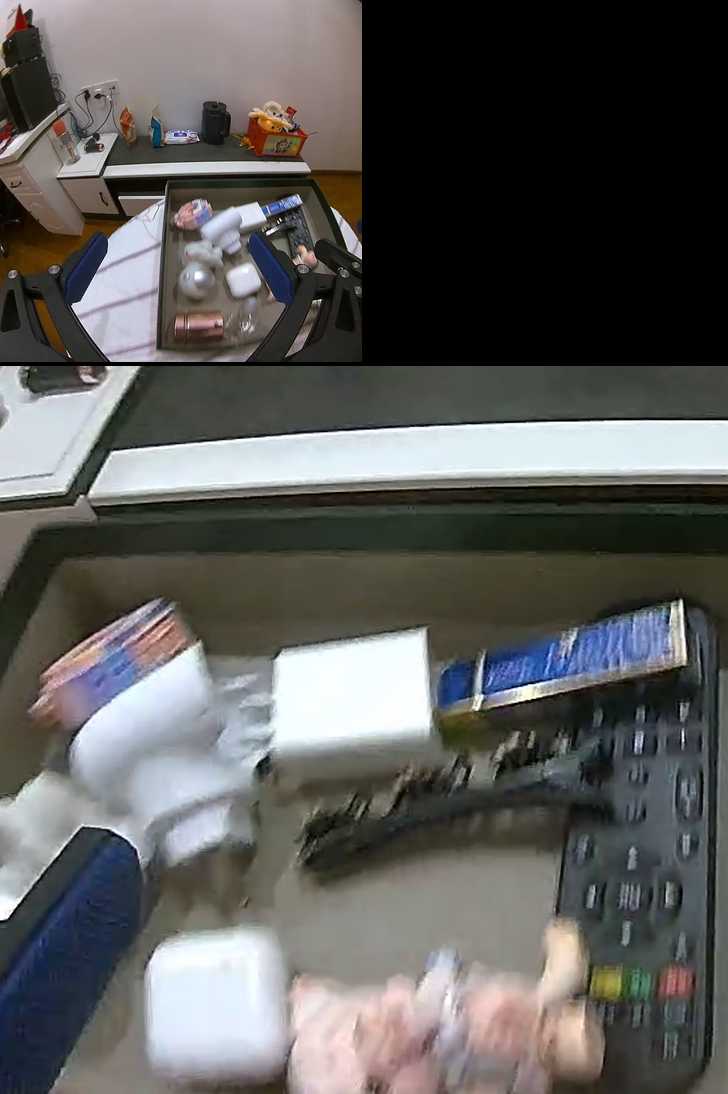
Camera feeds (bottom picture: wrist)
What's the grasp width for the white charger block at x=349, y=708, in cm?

5.1

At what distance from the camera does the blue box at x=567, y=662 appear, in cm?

23.9

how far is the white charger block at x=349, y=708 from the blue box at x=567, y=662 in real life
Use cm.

6.7

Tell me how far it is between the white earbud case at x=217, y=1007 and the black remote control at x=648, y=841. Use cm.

12.6

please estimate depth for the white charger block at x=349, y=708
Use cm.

24.4

